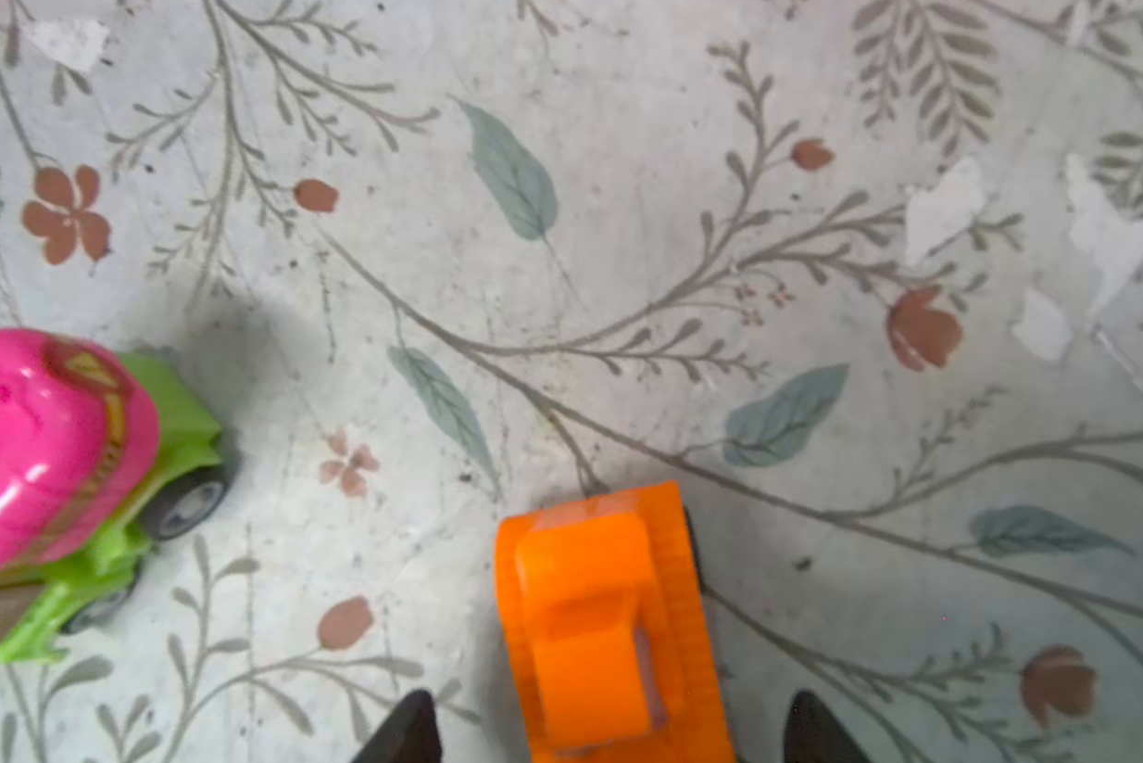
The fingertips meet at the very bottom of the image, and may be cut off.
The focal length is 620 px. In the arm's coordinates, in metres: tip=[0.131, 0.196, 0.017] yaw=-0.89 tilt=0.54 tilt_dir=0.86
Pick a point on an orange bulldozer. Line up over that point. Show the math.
Orange bulldozer: at (607, 655)
Spot straight below the gripper: (605, 724)
Offset right in the image ≈ 0.002 m
Offset up in the image ≈ 0.017 m
Image right, in the arm's axes = (cos(yaw), sin(yaw)) = (cos(-0.89), sin(-0.89)) = (0.629, -0.777)
Image up, in the arm's axes = (-sin(yaw), cos(yaw)) = (0.777, 0.629)
Move = offset right × image right + offset up × image up = 0.002 × (0.629, -0.777) + 0.017 × (0.777, 0.629) = (0.014, 0.009) m
New position = tip + move = (0.131, 0.196) + (0.014, 0.009) = (0.145, 0.205) m
Length of the move = √(0.014² + 0.009²) = 0.017 m
Lined up before the move (within 0.02 m)? 0.017 < 0.02, so yes
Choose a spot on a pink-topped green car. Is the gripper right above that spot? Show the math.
Pink-topped green car: at (14, 491)
Spot straight below the gripper: (605, 724)
Offset right in the image ≈ -0.074 m
Offset up in the image ≈ 0.034 m
Image right, in the arm's axes = (cos(yaw), sin(yaw)) = (cos(-0.89), sin(-0.89)) = (0.629, -0.777)
Image up, in the arm's axes = (-sin(yaw), cos(yaw)) = (0.777, 0.629)
Move = offset right × image right + offset up × image up = -0.074 × (0.629, -0.777) + 0.034 × (0.777, 0.629) = (-0.020, 0.079) m
New position = tip + move = (0.131, 0.196) + (-0.020, 0.079) = (0.111, 0.275) m
Length of the move = √((-0.020)² + 0.079²) = 0.081 m
Lined up (within 0.02 m)? 0.081 ≥ 0.02, so no
